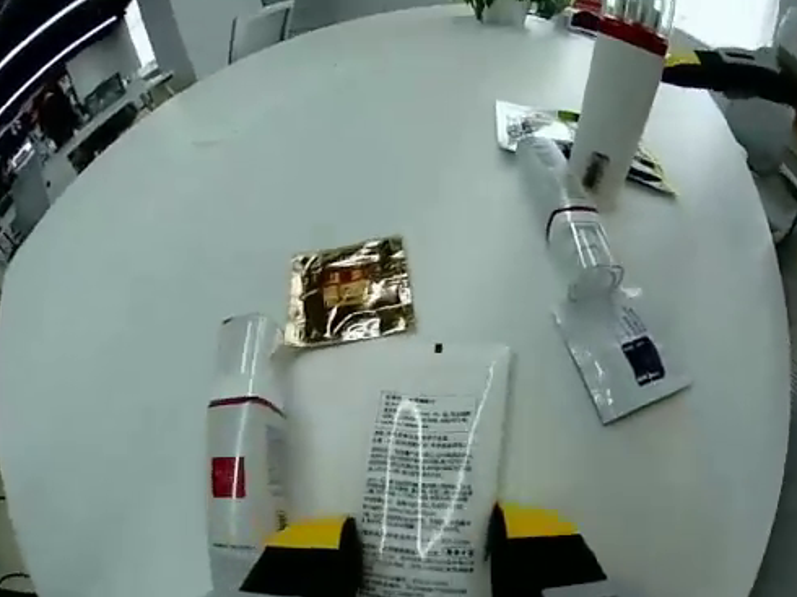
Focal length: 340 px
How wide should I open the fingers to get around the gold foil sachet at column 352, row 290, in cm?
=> Probably around 6.4 cm.
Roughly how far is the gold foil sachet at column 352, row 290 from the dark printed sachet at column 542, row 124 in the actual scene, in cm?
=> 24.2 cm or so.
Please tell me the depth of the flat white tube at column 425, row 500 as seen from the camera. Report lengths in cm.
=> The camera is 12.3 cm from the flat white tube at column 425, row 500.
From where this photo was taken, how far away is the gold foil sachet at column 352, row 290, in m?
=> It's about 0.171 m away.
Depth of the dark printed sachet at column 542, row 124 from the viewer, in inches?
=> It's about 9.9 in away.
